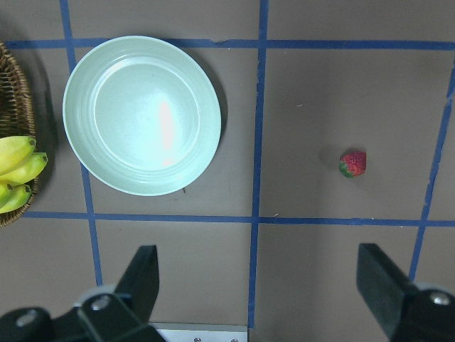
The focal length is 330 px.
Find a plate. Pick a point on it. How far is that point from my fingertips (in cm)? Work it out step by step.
Where the fingertips would meet: pixel (257, 251), depth ≈ 15.9 cm
Plate: pixel (143, 117), depth ≈ 42.7 cm
Ahead = object depth − fingertip depth = 42.7 − 15.9 = 26.8 cm
Right of the fingertips ≈ -12.7 cm
Down from the fingertips ≈ -10.7 cm
Distance = √(ahead² + right² + down²) = √(26.8² + (-12.7)² + (-10.7)²) = 31.5 cm
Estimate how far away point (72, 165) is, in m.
0.456
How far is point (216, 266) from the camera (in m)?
0.502
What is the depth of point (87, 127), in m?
0.426
